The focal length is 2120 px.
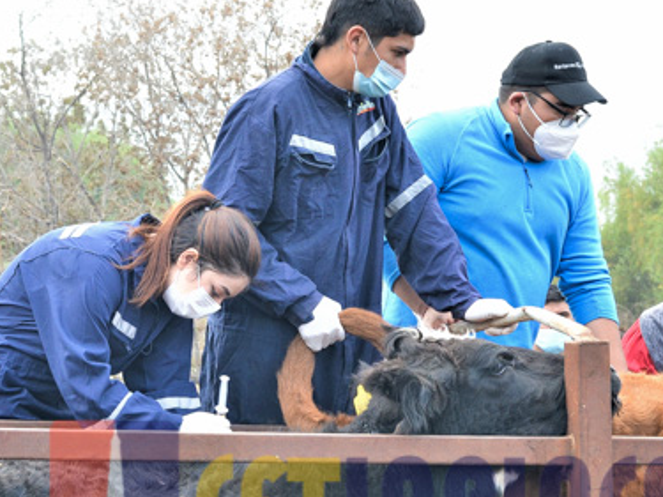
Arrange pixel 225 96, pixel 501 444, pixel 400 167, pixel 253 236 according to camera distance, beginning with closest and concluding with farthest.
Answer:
pixel 501 444 < pixel 253 236 < pixel 400 167 < pixel 225 96

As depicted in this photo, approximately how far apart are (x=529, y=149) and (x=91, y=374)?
3276 millimetres

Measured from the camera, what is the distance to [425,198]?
786 cm

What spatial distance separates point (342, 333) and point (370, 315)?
0.14 metres

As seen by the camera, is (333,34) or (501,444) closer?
(501,444)

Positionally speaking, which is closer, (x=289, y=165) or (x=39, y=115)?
(x=289, y=165)

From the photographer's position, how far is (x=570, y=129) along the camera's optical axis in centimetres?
873

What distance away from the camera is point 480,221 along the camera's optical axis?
28.7 feet

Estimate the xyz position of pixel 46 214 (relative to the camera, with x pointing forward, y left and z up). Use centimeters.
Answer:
(2580, 345, 41)

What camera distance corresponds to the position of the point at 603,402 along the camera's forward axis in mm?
5089

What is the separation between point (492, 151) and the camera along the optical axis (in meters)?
8.83

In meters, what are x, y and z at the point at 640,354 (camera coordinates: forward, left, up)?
(9.36, -1.37, -0.47)

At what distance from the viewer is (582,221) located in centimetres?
949

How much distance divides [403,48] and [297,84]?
1.28ft

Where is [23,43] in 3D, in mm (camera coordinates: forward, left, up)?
(25638, 3710, 2474)

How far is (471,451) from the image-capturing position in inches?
198

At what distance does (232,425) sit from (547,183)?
290 cm

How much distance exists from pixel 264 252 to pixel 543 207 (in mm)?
2330

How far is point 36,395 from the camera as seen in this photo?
6749mm

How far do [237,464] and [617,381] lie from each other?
3.52ft

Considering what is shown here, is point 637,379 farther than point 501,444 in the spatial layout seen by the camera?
Yes

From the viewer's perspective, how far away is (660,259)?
2293 inches

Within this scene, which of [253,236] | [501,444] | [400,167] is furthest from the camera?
[400,167]
